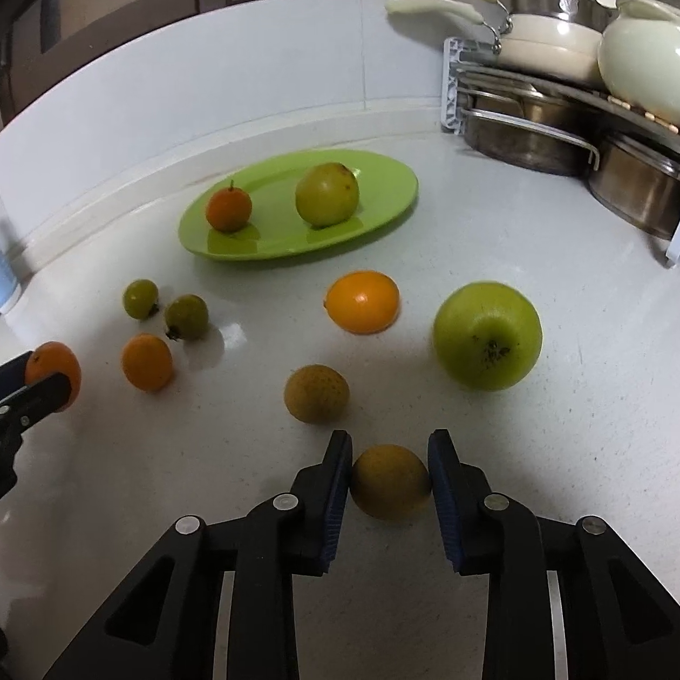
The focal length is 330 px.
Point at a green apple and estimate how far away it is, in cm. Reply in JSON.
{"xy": [488, 337], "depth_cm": 12.9}
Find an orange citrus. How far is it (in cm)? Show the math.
Pixel: (362, 303)
Endpoints: (324, 302), (399, 302)
Span in the image = 399 − 324 = 75 px
Real span ≈ 3.8 cm
Depth = focal length × real span / span in the image = 330 × 3.8 / 75 = 16.7 cm
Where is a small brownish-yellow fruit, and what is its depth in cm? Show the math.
Pixel: (317, 391)
Endpoints: (284, 393), (349, 393)
Span in the image = 349 − 284 = 65 px
Real span ≈ 2.8 cm
Depth = focal length × real span / span in the image = 330 × 2.8 / 65 = 14.2 cm
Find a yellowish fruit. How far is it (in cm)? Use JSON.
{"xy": [389, 486], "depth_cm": 10.0}
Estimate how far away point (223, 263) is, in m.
0.229
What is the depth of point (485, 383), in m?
0.135
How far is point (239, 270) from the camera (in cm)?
22.1
